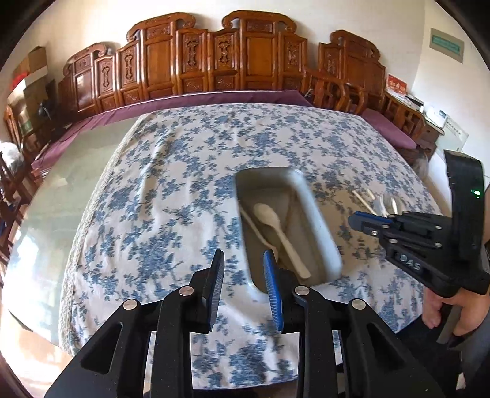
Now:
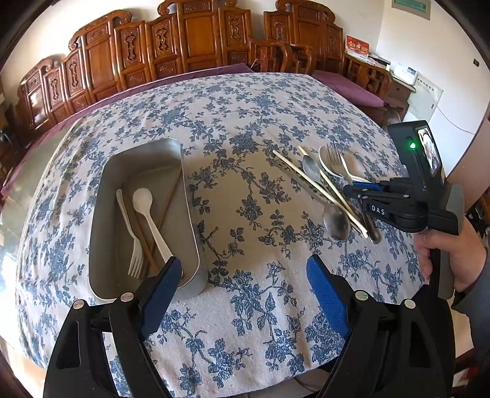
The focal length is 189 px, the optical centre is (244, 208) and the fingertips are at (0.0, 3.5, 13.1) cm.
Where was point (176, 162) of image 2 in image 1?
[288, 187]
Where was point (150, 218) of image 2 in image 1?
[280, 232]
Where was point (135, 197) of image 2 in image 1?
[259, 210]
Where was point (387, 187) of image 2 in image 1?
[429, 232]
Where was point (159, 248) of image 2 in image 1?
[292, 258]
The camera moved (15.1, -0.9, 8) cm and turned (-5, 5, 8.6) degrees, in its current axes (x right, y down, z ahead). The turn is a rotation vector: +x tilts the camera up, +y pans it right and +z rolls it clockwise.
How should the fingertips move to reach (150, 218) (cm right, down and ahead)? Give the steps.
Match in image 1: (280, 232)
Lens distortion: too large to triangulate
Estimated depth ~ 21.5 cm
Right of the camera ~ -11.8 cm
Down from the camera ~ 1.3 cm
From the fingertips = (right, down, depth) - fingertips = (-11.8, 1.3, 21.5) - (0.0, 3.5, 13.1) = (-11.8, -2.2, 8.4) cm
Between the fingers? no
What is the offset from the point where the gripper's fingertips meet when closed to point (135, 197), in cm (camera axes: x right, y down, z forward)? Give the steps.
Match in image 1: (259, 210)
Lens distortion: too large to triangulate
Estimated depth ~ 23.2 cm
Right of the camera ~ -15.3 cm
Down from the camera ~ -1.5 cm
From the fingertips = (right, down, depth) - fingertips = (-15.3, -1.5, 23.2) - (0.0, 3.5, 13.1) = (-15.3, -5.0, 10.1) cm
Between the fingers? no
